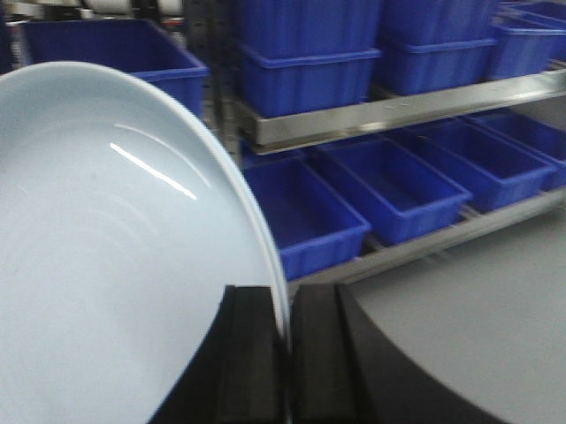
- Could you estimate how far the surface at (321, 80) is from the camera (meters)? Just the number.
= 1.12
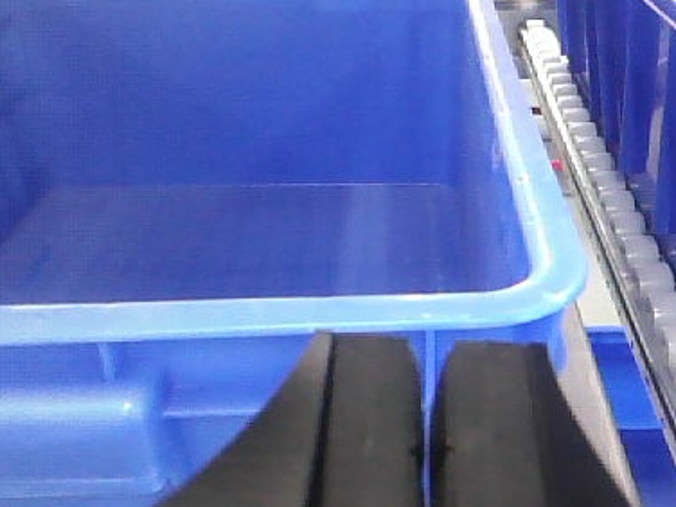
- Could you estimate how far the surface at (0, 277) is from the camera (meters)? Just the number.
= 0.55
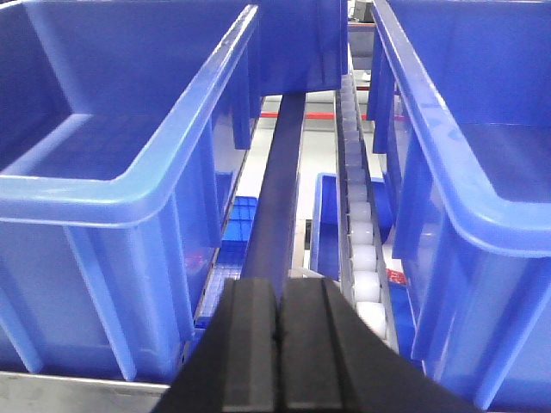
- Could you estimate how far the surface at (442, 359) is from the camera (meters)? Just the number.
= 0.25
